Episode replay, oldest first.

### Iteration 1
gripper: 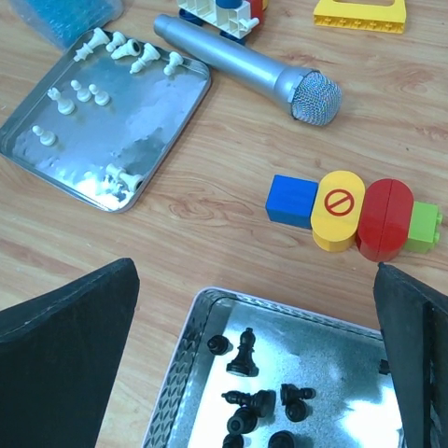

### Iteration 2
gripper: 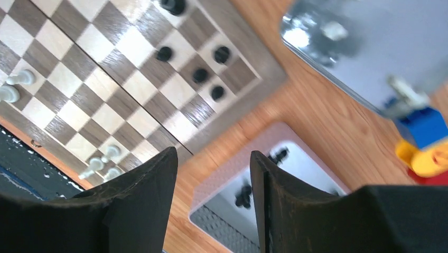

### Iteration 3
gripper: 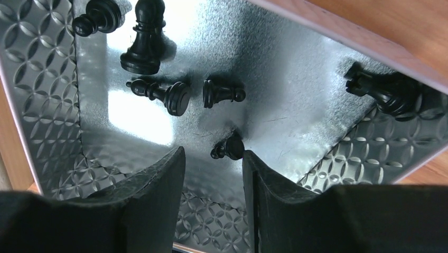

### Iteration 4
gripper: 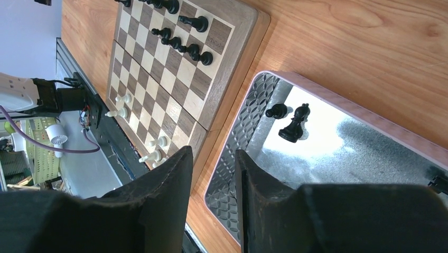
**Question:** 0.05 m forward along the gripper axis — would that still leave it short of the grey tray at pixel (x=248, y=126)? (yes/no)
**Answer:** Yes

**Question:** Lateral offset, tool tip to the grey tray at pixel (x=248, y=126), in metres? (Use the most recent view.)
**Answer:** Right 0.034 m

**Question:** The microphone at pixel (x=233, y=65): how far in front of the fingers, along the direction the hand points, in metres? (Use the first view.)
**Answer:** 0.290 m

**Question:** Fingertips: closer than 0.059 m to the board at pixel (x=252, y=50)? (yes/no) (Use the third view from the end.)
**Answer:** No

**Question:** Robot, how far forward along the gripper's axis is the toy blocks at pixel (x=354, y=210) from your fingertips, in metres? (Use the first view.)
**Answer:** 0.131 m

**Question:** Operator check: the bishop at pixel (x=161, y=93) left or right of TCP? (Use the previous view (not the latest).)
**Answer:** Left

